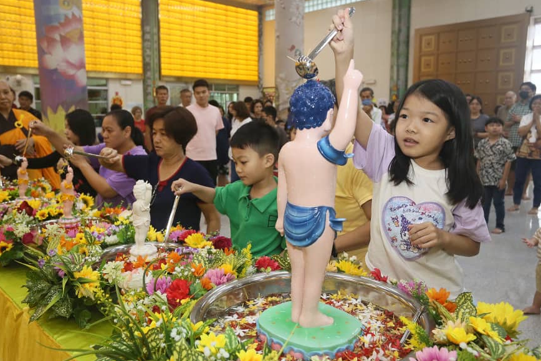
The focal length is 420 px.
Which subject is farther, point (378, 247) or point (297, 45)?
point (297, 45)

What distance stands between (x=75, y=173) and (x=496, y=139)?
13.4 feet

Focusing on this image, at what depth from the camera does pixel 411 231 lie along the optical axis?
1.19 meters

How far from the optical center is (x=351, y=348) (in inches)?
32.7

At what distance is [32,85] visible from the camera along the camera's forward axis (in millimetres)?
8721

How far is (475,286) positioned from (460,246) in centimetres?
215

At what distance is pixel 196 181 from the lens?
2.22 meters

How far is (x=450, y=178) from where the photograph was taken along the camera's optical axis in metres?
1.29

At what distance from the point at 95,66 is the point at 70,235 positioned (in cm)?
884

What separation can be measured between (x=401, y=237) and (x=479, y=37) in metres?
8.72

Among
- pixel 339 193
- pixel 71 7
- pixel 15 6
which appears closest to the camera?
pixel 339 193

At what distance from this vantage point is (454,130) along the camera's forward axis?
1.26m

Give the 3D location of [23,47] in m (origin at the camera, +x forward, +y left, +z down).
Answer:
(8.37, 4.91, -2.65)

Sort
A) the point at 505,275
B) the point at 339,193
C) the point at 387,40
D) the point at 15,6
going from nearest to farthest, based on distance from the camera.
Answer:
the point at 339,193 → the point at 505,275 → the point at 15,6 → the point at 387,40

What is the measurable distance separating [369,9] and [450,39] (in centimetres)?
217

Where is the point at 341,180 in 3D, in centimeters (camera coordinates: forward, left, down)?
(174, -29, 0)

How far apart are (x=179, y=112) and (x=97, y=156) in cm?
50

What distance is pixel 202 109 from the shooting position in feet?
16.7

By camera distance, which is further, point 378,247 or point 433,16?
point 433,16

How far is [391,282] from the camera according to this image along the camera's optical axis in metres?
1.08

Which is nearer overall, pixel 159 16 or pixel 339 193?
pixel 339 193

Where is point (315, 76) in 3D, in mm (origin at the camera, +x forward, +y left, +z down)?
(909, -97, -223)

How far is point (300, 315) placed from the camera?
89 cm
